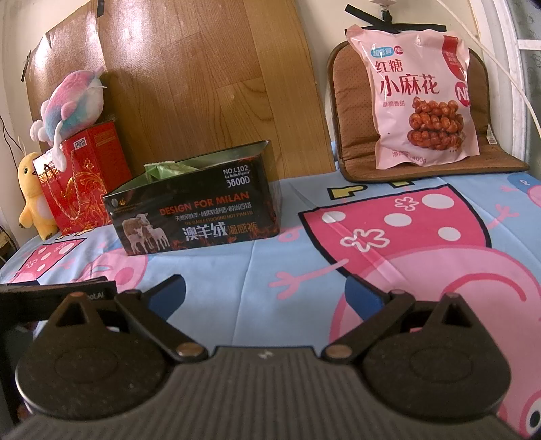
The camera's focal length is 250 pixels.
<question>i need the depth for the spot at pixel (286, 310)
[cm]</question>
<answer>Its depth is about 16.2 centimetres.</answer>
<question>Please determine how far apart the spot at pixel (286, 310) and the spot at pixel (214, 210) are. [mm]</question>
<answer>My estimate is 125 millimetres.</answer>
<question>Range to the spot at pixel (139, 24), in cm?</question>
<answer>33.9 centimetres.</answer>
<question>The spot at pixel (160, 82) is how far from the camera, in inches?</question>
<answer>That's 15.7 inches.</answer>
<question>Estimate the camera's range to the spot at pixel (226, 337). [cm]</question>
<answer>15.1 centimetres from the camera.</answer>
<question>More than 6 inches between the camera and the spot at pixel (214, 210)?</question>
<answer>yep</answer>
